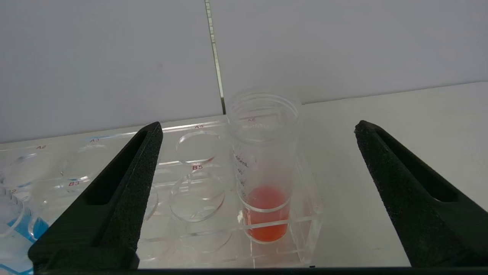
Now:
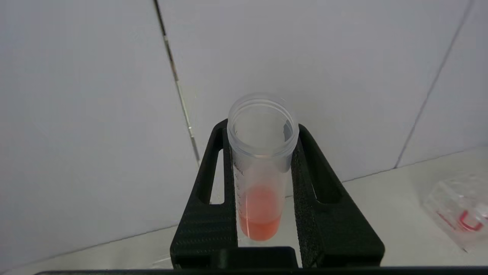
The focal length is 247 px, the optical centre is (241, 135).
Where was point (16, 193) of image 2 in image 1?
out of view
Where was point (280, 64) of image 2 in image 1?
out of view
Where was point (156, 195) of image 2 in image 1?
[122, 47]
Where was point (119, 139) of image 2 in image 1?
out of view
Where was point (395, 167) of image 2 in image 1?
out of view
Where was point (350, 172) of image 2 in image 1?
[458, 66]
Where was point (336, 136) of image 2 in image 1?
out of view
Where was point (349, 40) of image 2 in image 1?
out of view
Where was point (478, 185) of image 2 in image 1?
out of view
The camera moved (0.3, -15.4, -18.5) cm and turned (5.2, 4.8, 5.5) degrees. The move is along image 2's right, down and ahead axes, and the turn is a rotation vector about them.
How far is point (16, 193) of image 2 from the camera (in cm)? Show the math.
Same point in image 1: out of view, so can't triangulate
Estimated depth: about 35.2 cm
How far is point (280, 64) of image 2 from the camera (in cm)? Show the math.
Same point in image 1: out of view, so can't triangulate
Estimated depth: about 31.9 cm
